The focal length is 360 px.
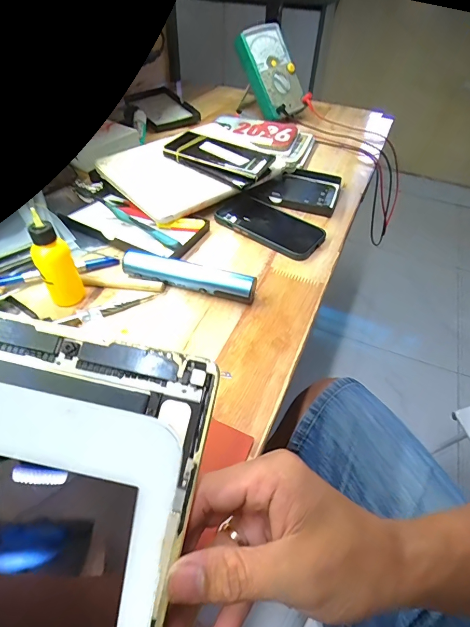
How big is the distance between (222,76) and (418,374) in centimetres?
108.6

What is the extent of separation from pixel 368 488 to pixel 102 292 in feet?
1.273

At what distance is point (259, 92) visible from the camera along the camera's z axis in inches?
29.51

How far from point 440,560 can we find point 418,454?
11.00 inches

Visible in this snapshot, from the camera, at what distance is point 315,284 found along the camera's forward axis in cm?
43.7

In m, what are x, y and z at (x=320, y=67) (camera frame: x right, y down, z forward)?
(0.566, -1.624, 2.406)

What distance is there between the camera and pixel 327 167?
0.666 m

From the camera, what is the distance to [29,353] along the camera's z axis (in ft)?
0.656

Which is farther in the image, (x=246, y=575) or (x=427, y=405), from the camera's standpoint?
(x=427, y=405)

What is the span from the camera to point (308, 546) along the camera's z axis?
0.170m

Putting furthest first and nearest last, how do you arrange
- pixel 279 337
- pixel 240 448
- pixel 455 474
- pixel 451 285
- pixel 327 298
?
1. pixel 327 298
2. pixel 451 285
3. pixel 455 474
4. pixel 279 337
5. pixel 240 448

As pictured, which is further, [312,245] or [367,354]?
[367,354]

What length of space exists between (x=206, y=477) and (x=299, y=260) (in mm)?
325

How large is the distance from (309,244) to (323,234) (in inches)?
1.45

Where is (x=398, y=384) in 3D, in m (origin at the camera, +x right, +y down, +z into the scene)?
(0.543, 0.236, 1.214)

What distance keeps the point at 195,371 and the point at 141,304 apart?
0.738 ft

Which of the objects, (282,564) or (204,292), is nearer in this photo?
(282,564)

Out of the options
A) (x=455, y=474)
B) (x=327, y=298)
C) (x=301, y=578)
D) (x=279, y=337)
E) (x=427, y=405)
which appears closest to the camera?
(x=301, y=578)

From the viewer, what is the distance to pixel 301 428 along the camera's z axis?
20.23 inches

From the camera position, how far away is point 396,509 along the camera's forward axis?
41.2cm

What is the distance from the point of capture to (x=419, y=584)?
185 mm

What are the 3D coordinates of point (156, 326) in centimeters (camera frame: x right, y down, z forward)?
(-8.4, 1.4, 38.9)

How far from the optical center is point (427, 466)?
43.9 centimetres
